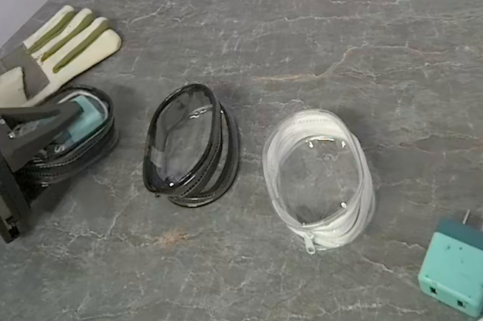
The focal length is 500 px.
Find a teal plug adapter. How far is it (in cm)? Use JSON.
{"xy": [458, 265], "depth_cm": 31.9}
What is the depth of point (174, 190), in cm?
41.5
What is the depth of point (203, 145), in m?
0.474
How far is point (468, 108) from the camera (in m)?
0.426
